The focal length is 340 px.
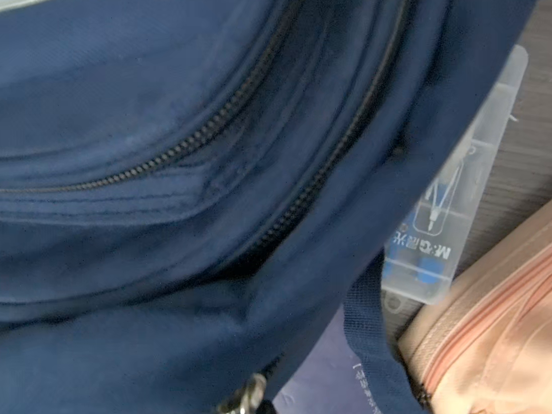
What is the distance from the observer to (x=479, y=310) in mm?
173

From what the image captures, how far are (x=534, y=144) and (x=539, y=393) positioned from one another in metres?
0.11

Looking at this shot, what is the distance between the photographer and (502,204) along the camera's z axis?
0.19 metres

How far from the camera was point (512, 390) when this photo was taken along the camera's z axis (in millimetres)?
165

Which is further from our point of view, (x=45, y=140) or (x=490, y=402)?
(x=490, y=402)

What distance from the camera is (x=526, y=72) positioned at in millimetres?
189

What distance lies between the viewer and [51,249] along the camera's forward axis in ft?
0.27

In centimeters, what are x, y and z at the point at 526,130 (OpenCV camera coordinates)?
(12.9, -3.7, 18.9)

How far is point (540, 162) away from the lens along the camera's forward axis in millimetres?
189

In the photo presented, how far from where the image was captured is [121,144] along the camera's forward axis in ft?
0.23

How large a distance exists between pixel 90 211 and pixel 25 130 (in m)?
0.02

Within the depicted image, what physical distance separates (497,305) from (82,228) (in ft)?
0.60

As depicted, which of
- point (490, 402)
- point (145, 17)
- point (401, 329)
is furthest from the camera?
point (401, 329)

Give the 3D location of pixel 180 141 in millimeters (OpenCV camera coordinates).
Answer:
(-21, -13, 71)

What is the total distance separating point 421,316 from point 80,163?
0.590 ft

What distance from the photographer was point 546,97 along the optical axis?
0.19m

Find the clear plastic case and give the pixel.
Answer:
(457, 170)

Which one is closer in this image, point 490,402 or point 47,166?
point 47,166
